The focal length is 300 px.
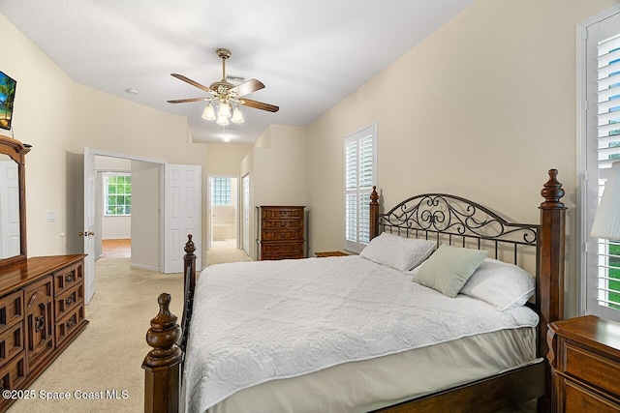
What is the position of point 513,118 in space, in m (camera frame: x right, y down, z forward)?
(1.45, -0.63, 2.13)

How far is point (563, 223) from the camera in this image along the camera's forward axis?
1.73 meters

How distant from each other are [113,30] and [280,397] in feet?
11.1

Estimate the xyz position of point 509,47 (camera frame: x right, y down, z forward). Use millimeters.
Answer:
(1440, -1149, 2174)

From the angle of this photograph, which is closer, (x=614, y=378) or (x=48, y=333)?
(x=614, y=378)

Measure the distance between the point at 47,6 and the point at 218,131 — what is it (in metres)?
4.30

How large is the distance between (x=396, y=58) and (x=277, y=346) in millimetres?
3277

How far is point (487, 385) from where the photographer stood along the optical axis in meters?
1.57

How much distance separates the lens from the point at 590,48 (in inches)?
67.1

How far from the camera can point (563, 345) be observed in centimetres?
133

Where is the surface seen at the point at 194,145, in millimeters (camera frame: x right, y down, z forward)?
(-2274, -1199, 5902)

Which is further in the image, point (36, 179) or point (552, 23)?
point (36, 179)

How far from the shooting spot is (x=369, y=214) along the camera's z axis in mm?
3846

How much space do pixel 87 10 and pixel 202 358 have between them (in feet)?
9.88

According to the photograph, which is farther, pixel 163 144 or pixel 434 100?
pixel 163 144

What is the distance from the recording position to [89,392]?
2166 mm

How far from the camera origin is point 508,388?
162cm

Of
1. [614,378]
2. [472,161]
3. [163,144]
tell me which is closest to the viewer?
[614,378]

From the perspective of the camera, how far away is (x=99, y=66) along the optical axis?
3609 millimetres

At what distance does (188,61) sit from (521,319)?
12.7ft

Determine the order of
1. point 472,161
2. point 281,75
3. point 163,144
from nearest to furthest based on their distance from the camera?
point 472,161 < point 281,75 < point 163,144

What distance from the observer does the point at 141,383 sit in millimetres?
2250

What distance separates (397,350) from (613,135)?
1605mm
